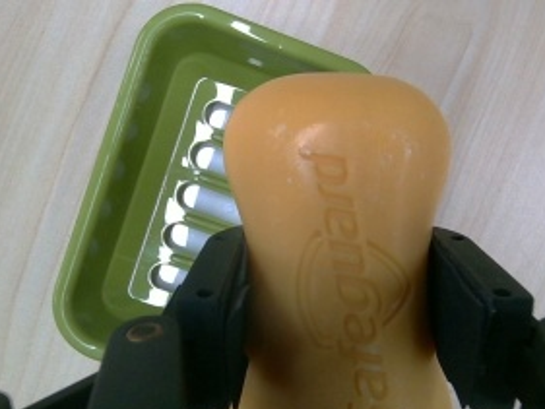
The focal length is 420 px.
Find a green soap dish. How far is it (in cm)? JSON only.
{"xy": [160, 204], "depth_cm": 17.1}
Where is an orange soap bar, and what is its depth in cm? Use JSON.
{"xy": [336, 142], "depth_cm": 7.8}
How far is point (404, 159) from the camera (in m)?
0.081
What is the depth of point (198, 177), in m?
0.173
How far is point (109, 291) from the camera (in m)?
0.165
